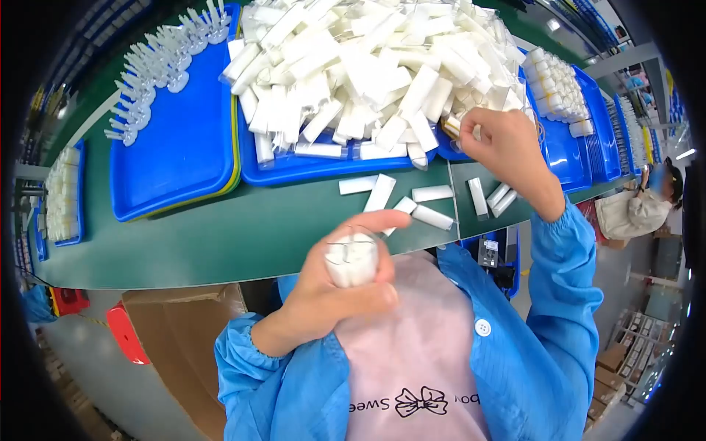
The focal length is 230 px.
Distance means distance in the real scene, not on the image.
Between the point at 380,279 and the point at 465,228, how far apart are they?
0.668ft

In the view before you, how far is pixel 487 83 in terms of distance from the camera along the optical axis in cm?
18.6

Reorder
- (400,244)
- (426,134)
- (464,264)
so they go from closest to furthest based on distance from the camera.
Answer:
(426,134) < (400,244) < (464,264)

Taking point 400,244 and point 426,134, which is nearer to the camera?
point 426,134

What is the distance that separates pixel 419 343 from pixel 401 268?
15.4 cm

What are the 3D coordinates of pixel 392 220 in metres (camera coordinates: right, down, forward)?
(0.027, 0.002, 0.171)

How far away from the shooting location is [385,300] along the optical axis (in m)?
0.14

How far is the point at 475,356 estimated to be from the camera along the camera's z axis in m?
0.16

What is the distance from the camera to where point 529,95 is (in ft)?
0.95

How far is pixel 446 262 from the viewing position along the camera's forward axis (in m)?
0.38

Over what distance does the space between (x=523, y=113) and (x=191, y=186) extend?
377 millimetres

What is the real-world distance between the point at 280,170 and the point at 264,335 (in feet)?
0.63

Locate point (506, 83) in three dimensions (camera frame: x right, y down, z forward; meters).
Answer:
(0.182, -0.165, 0.194)

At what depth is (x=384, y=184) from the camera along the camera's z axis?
10.27 inches

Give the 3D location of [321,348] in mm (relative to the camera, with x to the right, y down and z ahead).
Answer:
(-37, 133, 201)

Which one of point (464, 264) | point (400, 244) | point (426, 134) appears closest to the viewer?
point (426, 134)

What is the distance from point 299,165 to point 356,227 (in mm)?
141

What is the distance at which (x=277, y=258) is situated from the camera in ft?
0.93

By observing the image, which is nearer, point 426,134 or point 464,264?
point 426,134

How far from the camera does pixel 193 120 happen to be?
21.9 cm

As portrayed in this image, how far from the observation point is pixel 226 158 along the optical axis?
0.21 metres

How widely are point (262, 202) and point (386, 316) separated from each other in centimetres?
20.4
